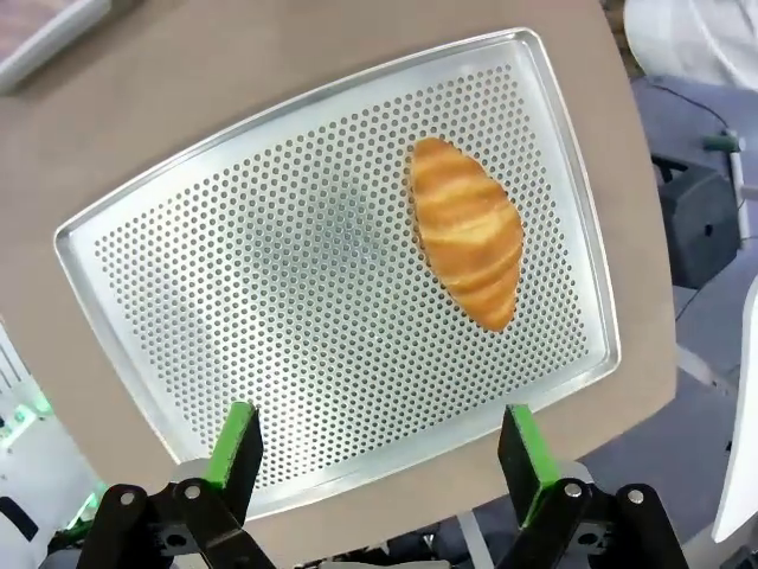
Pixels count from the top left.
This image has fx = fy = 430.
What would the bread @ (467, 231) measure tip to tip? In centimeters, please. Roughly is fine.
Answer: Probably 14 centimeters.
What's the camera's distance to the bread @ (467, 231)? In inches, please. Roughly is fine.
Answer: Roughly 11 inches.
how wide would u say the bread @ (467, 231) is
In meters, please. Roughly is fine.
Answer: I'd say 0.07 meters.
